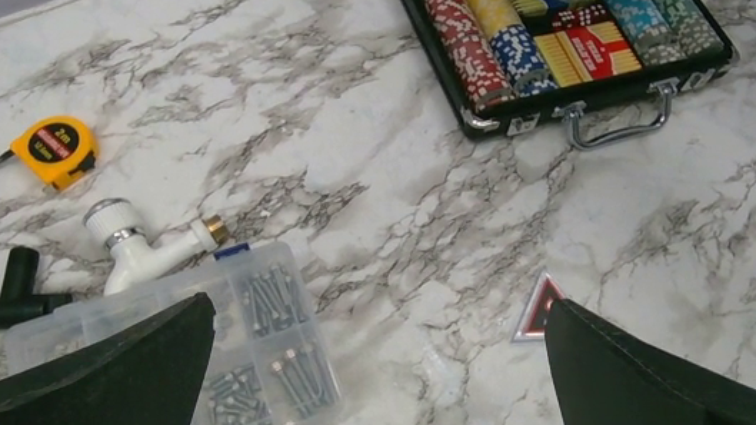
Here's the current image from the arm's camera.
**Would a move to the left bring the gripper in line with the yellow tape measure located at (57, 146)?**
Yes

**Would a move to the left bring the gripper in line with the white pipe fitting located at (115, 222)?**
Yes

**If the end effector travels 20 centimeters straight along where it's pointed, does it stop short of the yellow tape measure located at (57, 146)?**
Yes

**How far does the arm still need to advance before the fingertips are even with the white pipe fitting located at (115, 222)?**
8.0 inches forward.

